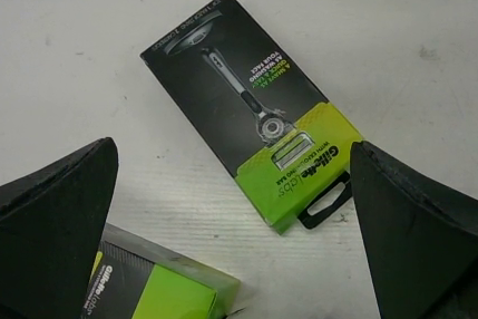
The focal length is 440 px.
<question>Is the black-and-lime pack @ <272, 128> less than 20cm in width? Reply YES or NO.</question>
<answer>YES.</answer>
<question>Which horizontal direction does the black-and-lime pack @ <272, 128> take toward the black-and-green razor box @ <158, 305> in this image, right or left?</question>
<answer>Left.</answer>
